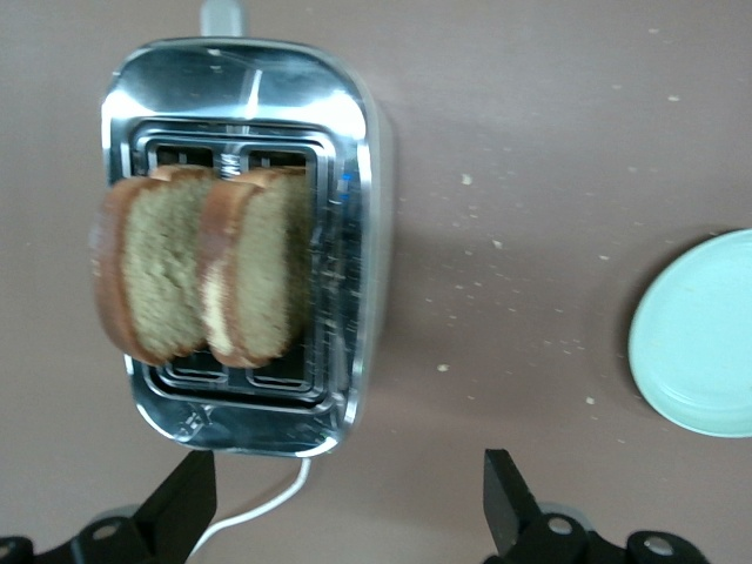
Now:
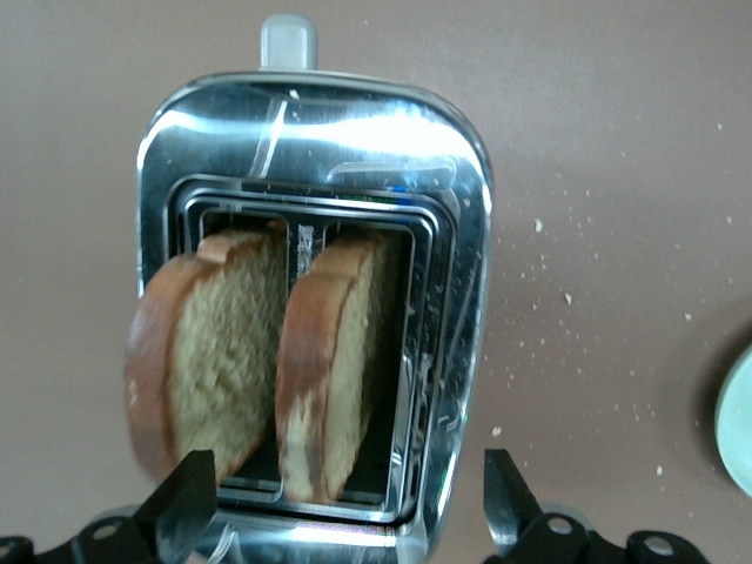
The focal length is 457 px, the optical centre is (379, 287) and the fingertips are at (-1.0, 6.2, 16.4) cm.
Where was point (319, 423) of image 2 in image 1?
[228, 285]
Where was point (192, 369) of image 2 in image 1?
[141, 256]
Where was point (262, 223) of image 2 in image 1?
[205, 160]
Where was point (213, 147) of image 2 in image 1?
[158, 95]
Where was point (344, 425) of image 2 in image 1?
[262, 307]
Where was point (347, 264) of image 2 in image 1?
[255, 178]
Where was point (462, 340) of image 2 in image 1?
[354, 241]
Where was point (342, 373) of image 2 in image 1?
[253, 258]
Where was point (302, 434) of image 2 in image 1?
[217, 295]
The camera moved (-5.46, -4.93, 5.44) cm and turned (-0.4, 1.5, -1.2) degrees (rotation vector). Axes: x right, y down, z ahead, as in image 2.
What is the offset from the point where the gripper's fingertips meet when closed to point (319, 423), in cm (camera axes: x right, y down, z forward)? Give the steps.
Same point in image 1: (228, 285)
Lens distortion: small
Without the rotation = (228, 285) rotated by (0.4, -1.5, 1.2) degrees = (215, 278)
Shift in y = 278 - 423 = -145 px
Pixels from centre = 278 - 287 = -9 px
Depth = (focal length * move down - pixels from centre * move ahead) / shift = (457 * (-4.93) - (-9) * 5.44) / (-145) = (-2253.01 - (-48.96)) / (-145) = -2204.05 / (-145) = 15.2 cm
Right of the camera = (x - centre x) * depth / focal length = (319 - 379) * 15.2 / 457 = -2.0 cm
Down from the camera = (y - centre y) * depth / focal length = (423 - 287) * 15.2 / 457 = 4.5 cm
From the fingertips = (right, down, depth) - fingertips = (-2.0, 4.5, 15.2) - (-1.0, 6.2, 16.4) = (-1.0, -1.7, -1.2) cm
Is that point where the fingertips would close? maybe
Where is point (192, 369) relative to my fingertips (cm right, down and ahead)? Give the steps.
Same point in image 1: (141, 256)
Lens distortion: small
Without the rotation = (141, 256) rotated by (0.4, -1.5, 1.2) degrees = (126, 247)
Shift in y = 247 - 369 = -122 px
Pixels from centre = 247 - 287 = -40 px
Depth = (focal length * move down - pixels from centre * move ahead) / shift = (457 * (-4.93) - (-40) * 5.44) / (-122) = (-2253.01 - (-217.6)) / (-122) = -2035.41 / (-122) = 16.7 cm
Right of the camera = (x - centre x) * depth / focal length = (192 - 379) * 16.7 / 457 = -6.8 cm
Down from the camera = (y - centre y) * depth / focal length = (369 - 287) * 16.7 / 457 = 3.0 cm
From the fingertips = (right, down, depth) - fingertips = (-6.8, 3.0, 16.7) - (-1.0, 6.2, 16.4) = (-5.8, -3.2, 0.3) cm
Is that point where the fingertips would close? no
